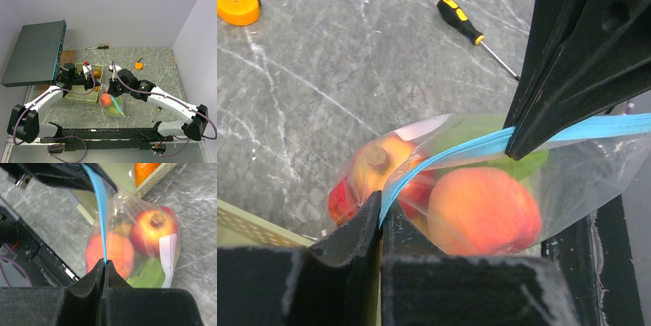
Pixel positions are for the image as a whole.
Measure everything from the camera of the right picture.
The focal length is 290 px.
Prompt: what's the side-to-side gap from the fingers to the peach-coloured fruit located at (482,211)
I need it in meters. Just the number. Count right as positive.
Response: +0.059

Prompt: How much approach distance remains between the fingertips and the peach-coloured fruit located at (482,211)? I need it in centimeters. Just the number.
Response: 1.0

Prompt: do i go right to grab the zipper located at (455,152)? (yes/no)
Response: yes

